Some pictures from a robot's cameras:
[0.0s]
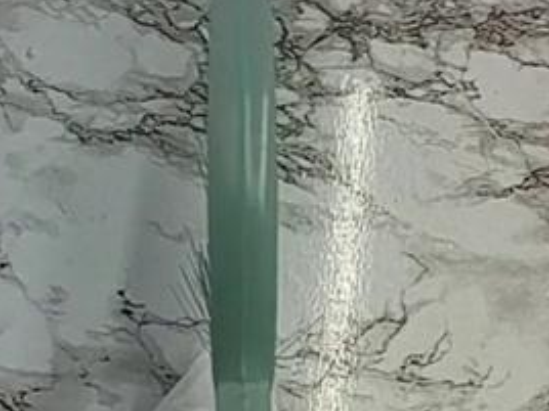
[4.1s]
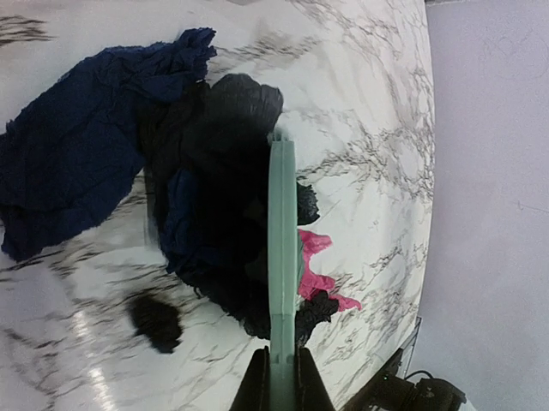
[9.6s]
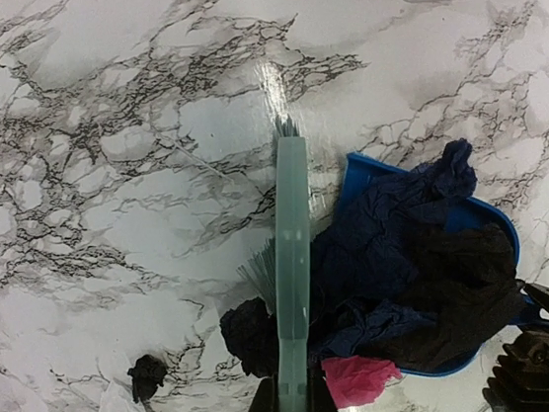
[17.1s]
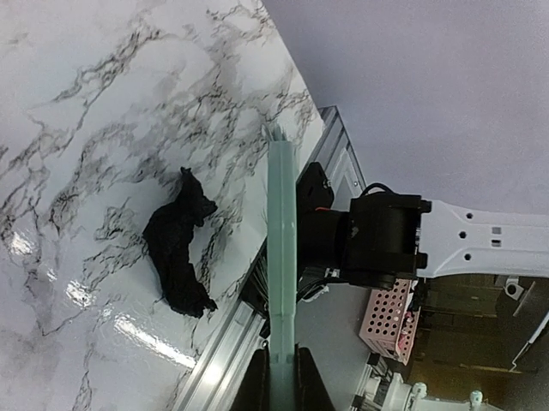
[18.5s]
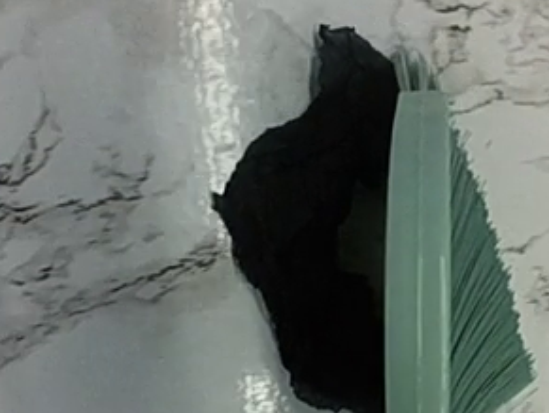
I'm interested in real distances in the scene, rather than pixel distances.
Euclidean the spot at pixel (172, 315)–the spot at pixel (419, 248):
10.5 centimeters
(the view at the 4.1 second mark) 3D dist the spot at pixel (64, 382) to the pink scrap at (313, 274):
19.6 centimeters
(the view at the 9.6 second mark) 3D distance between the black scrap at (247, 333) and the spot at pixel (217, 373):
7.9 centimeters
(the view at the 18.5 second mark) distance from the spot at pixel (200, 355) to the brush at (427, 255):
10.7 centimeters
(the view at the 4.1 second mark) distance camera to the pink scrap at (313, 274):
23.5 centimeters
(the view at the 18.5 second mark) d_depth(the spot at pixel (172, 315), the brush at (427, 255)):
9.0 centimeters
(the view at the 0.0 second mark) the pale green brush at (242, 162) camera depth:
9.5 centimeters
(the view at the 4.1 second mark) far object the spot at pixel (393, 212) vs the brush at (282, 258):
the spot at pixel (393, 212)
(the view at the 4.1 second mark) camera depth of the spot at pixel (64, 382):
10.2 centimeters
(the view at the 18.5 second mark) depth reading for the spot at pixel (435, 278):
8.4 centimeters
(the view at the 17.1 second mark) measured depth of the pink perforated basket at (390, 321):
49.4 centimeters
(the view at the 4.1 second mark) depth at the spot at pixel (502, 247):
44.4 centimeters
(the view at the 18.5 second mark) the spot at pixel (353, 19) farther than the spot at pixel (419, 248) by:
9.3 centimeters
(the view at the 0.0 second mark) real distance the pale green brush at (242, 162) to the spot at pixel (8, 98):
31.0 centimeters
